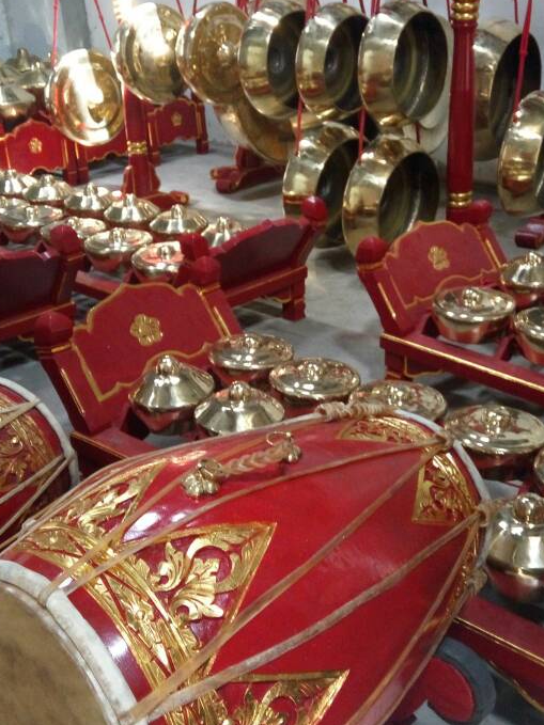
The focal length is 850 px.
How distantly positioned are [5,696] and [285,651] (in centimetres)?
25

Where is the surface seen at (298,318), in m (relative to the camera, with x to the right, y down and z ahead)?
(0.08, -0.12, 2.36)

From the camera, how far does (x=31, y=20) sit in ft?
19.2

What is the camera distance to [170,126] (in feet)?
14.2

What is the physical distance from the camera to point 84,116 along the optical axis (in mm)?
3006

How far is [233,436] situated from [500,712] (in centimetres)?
54

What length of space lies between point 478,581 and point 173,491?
387mm

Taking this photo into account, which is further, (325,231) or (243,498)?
(325,231)

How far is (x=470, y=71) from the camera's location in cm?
234

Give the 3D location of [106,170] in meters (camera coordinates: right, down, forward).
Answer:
(-0.83, -0.97, 4.29)

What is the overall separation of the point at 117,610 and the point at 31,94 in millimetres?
3639

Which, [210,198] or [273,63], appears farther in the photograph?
[210,198]

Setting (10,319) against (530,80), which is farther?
(530,80)

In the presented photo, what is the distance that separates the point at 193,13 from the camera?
258cm

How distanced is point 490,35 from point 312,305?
1.12 m

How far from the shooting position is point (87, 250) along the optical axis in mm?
2360

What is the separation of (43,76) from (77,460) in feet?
10.8

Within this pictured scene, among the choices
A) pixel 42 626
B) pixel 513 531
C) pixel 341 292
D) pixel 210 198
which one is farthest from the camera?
pixel 210 198

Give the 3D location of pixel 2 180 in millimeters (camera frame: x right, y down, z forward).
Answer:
(-901, -611, 2881)

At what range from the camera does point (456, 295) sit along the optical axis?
1.76 metres

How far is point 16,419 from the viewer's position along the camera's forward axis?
1.24 meters

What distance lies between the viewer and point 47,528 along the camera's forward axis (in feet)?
2.70

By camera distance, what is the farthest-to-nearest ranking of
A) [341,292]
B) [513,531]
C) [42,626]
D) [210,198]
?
[210,198] > [341,292] > [513,531] > [42,626]
